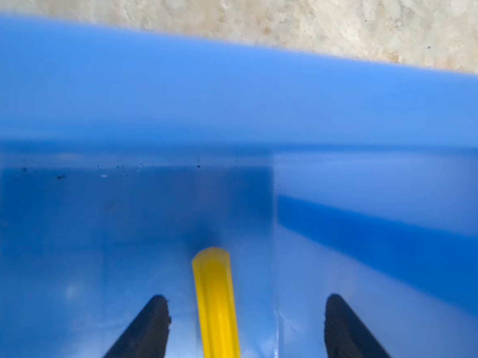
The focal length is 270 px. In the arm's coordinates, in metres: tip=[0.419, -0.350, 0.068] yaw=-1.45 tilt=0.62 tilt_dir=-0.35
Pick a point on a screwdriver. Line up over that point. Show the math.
Screwdriver: pixel (216, 317)
Going straight down, the gripper lands at: (222, 275)
Error right in the image ≈ -0.003 m
Error up in the image ≈ -0.015 m
Image right, in the arm's axes = (cos(yaw), sin(yaw)) = (cos(-1.45), sin(-1.45)) = (0.121, -0.993)
Image up, in the arm's axes = (-sin(yaw), cos(yaw)) = (0.993, 0.121)
Move = error right * image right + error up * image up = -0.003 * (0.121, -0.993) + (-0.015) * (0.993, 0.121) = (-0.015, 0.001) m
New position = tip + move = (0.419, -0.350) + (-0.015, 0.001) = (0.404, -0.349) m
Distance to move = sqrt((-0.015)^2 + 0.001^2) = 0.015 m
Lined up before the move (within 0.02 m)? 0.015 < 0.02, so yes
